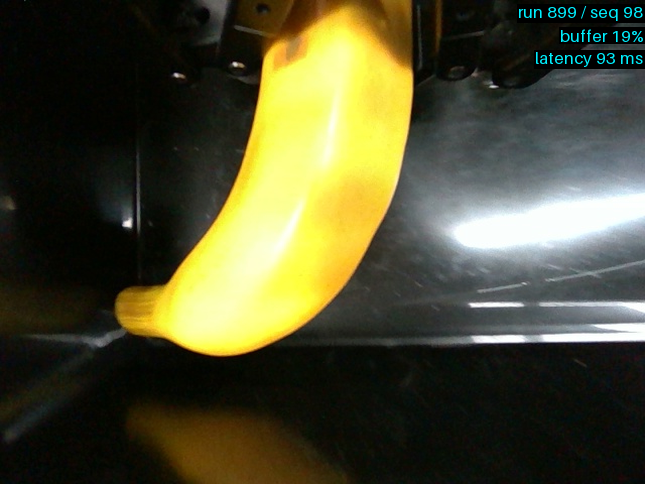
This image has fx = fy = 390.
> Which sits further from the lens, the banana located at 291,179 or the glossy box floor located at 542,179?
the glossy box floor
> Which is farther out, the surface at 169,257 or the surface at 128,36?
the surface at 169,257
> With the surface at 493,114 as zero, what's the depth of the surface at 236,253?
-0.062m
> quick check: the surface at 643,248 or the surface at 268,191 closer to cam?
the surface at 268,191
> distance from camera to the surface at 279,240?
0.092m
